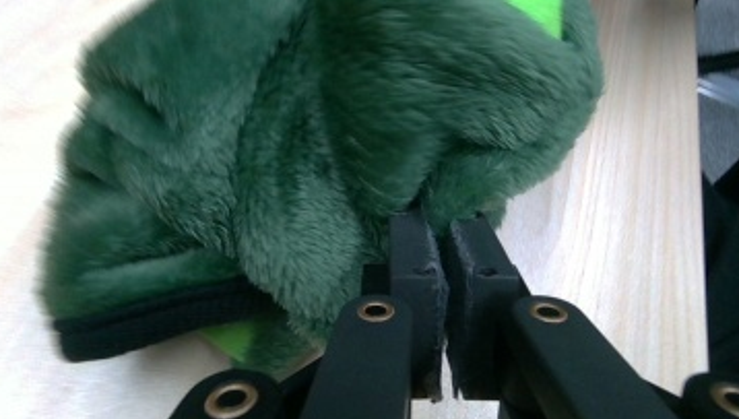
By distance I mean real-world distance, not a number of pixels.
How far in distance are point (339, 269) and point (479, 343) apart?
0.04 meters

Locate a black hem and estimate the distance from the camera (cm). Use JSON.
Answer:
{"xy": [151, 323], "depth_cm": 9.5}

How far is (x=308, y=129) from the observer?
10.0 centimetres

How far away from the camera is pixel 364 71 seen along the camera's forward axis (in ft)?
0.31

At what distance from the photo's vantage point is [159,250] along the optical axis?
0.326 feet

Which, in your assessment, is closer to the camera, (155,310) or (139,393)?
(155,310)

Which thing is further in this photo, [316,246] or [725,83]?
[725,83]

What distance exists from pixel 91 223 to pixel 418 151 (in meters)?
0.07

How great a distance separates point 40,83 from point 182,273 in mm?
110

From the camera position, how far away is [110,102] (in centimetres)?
9.5

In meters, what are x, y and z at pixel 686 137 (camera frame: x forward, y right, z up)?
(0.195, 0.144, 0.033)

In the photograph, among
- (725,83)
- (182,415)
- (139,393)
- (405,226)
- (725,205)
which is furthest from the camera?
(725,83)

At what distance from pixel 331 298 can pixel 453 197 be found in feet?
0.11

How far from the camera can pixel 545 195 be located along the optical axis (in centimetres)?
17.0

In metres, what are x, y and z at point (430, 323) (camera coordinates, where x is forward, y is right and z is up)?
(0.078, 0.011, -0.020)

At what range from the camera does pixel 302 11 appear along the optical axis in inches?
3.86

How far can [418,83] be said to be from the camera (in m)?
0.10

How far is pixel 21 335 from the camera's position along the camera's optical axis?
0.12m
